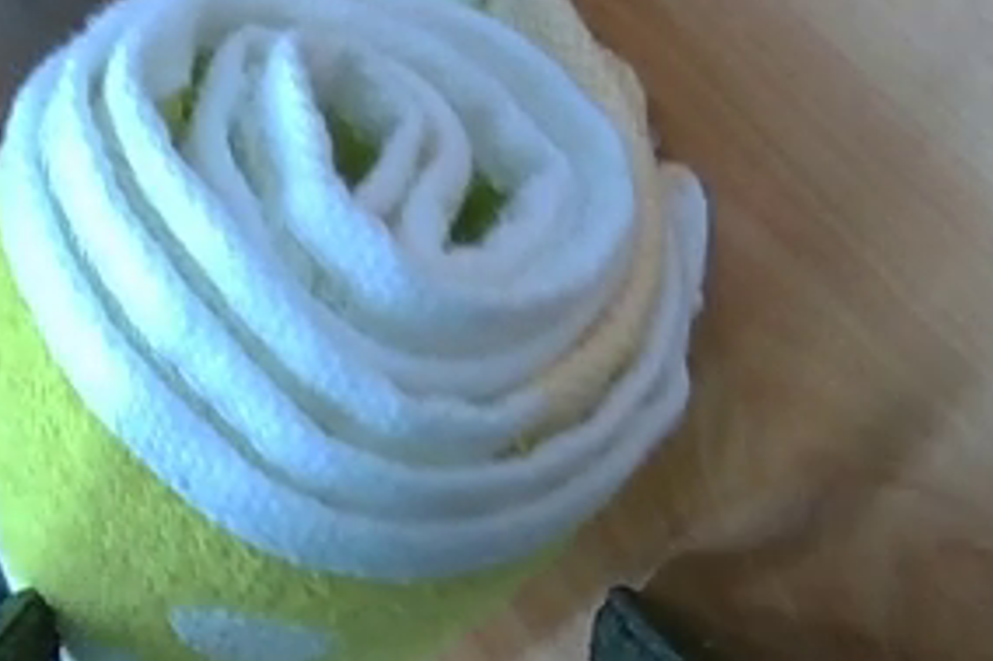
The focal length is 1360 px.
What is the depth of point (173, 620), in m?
0.124
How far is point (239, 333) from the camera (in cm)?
10.6
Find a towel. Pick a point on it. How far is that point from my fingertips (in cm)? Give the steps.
Where the fingertips would meet: pixel (328, 644), depth ≈ 14.9 cm
Towel: pixel (333, 274), depth ≈ 10.5 cm
Ahead = object depth − fingertip depth = 10.5 − 14.9 = -4.4 cm
Right of the fingertips ≈ 0.1 cm
Down from the fingertips ≈ -3.5 cm
Distance = √(ahead² + right² + down²) = √((-4.4)² + 0.1² + (-3.5)²) = 5.6 cm
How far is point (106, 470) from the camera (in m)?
0.114
